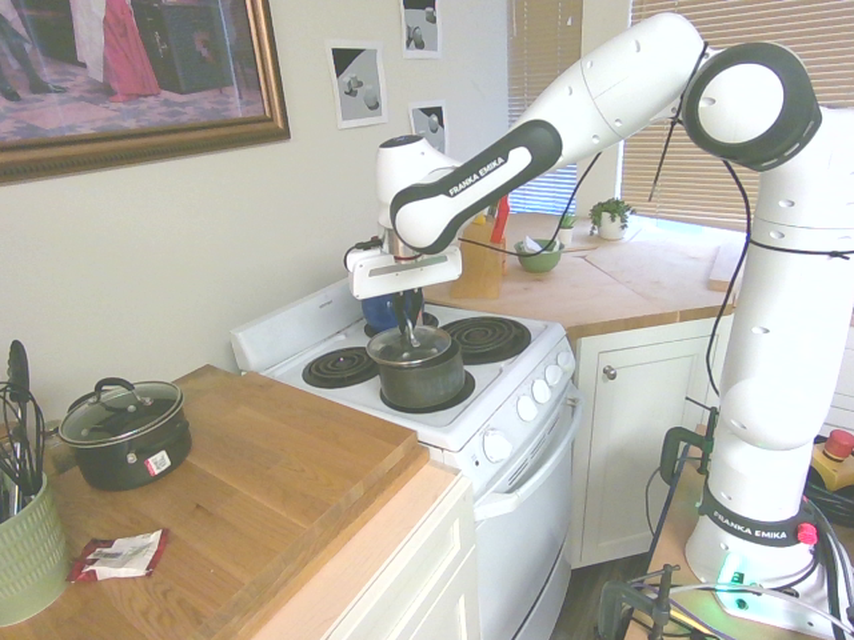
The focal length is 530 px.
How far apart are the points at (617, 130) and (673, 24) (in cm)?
11.5
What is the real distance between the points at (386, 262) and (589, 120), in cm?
39.1
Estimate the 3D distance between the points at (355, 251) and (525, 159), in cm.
33.9
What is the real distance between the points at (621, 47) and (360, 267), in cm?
47.8
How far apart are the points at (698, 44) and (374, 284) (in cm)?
55.1
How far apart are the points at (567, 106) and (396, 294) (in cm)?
43.0
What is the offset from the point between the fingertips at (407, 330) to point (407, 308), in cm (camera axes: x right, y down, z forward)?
0.1, -3.9, -2.5
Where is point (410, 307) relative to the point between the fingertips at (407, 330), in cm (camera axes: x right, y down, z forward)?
0.6, -4.1, -3.8
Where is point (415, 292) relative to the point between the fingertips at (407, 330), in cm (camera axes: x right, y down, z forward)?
1.6, -6.7, -5.1
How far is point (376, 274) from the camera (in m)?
0.88
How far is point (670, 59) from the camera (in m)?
0.55
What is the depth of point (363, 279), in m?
0.88
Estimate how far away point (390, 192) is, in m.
0.80
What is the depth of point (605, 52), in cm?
58.8
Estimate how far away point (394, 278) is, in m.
0.90
